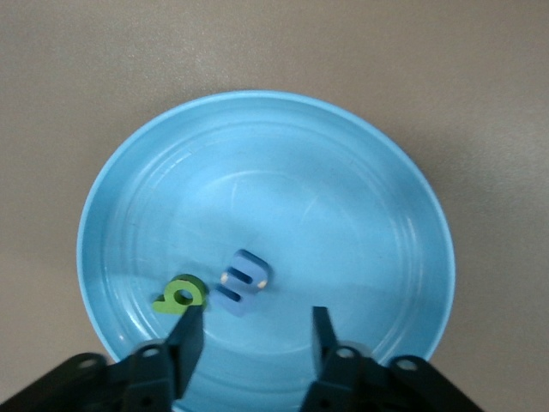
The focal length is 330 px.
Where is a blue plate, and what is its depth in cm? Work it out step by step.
Location: (343, 215)
Endpoints: (89, 316), (427, 183)
Span in pixels = √((427 - 89)² + (316 - 183)²) = 363 px
True span ≈ 19.4 cm
Distance = focal length × true span / span in pixels = 330 × 19.4 / 363 = 17.6 cm
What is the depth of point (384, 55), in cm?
16.7
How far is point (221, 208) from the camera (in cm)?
19.1
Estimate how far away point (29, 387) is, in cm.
9.6
